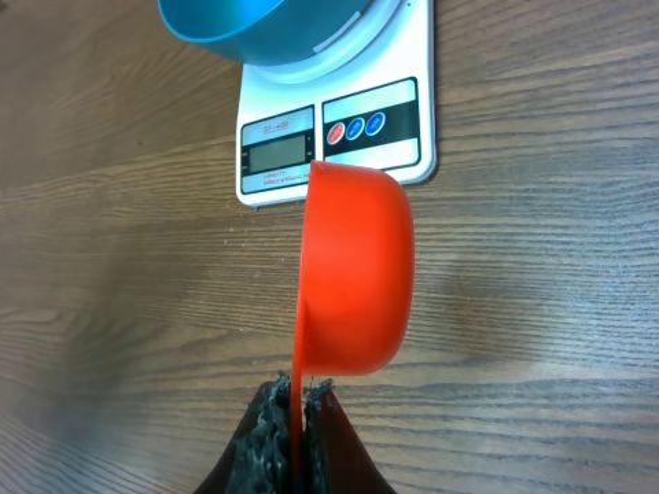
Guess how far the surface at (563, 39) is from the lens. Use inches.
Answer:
10.0
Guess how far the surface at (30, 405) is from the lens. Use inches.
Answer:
17.9
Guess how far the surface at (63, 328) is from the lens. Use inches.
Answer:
17.8
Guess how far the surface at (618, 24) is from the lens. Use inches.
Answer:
9.4
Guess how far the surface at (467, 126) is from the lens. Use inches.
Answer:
10.7
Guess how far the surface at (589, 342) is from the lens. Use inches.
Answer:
8.5
